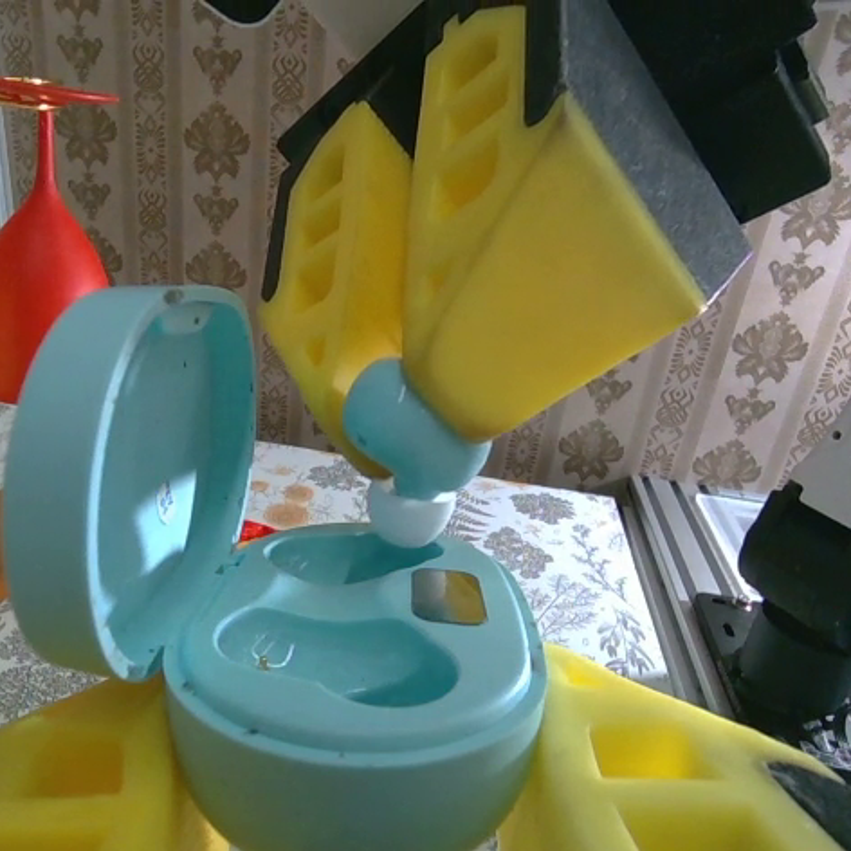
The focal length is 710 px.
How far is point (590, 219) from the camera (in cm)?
8.3
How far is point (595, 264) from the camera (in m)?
0.085
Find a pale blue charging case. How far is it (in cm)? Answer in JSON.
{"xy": [356, 680], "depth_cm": 7.1}
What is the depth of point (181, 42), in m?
0.662
